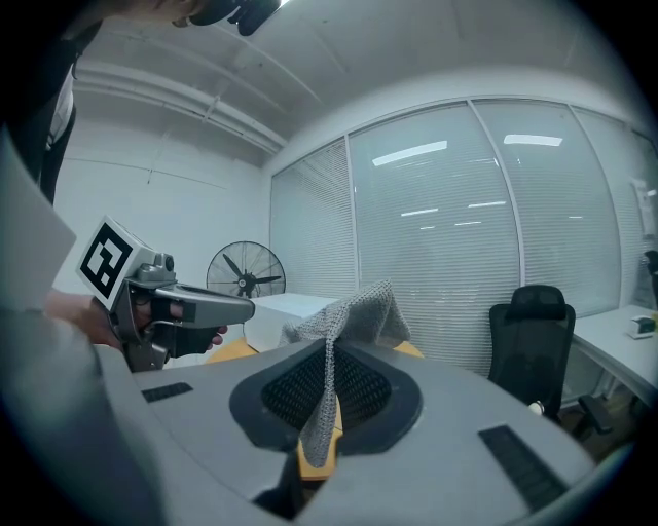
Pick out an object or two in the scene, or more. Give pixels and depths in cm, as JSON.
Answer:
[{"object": "cloth", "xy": [344, 328], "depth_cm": 10.9}]

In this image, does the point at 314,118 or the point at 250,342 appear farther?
the point at 314,118

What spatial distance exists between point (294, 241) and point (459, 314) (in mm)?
1473

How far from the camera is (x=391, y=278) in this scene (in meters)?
1.01

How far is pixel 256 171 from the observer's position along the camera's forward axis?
181.9 centimetres

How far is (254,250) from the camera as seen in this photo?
52.84 inches

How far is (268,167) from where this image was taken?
182.0 centimetres

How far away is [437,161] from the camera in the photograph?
2.641 feet

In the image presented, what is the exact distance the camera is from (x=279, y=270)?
1.41 metres

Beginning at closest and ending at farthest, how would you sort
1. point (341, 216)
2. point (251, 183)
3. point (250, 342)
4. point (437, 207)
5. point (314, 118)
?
point (250, 342)
point (437, 207)
point (341, 216)
point (314, 118)
point (251, 183)

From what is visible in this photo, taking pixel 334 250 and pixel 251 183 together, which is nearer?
pixel 334 250

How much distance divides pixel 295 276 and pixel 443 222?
1.31 meters

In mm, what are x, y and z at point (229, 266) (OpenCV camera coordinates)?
(-900, 40, 1254)

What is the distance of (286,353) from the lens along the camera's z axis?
0.262ft

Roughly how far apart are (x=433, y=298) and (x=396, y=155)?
1032mm

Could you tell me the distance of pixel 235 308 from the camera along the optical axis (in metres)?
0.14

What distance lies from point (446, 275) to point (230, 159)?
244.2 centimetres

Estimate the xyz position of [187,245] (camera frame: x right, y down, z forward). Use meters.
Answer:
(-1.330, -0.161, 1.146)
